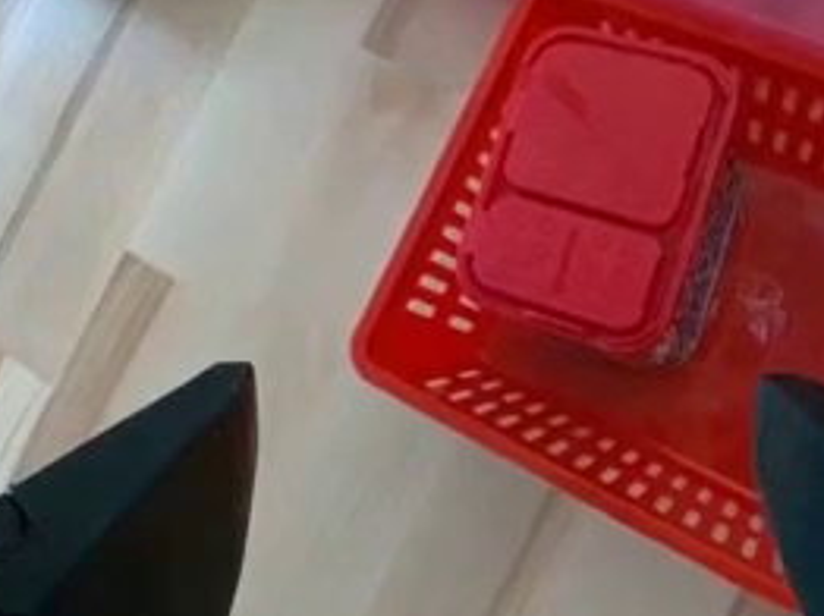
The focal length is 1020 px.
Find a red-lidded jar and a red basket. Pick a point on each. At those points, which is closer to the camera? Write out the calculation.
Red-lidded jar: at (611, 190), depth ~ 21.2 cm
Red basket: at (633, 438), depth ~ 27.9 cm
Comparison: 21.2 < 27.9
Answer: red-lidded jar
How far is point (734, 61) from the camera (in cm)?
23.9
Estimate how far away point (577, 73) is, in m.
0.219
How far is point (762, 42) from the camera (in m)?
0.230
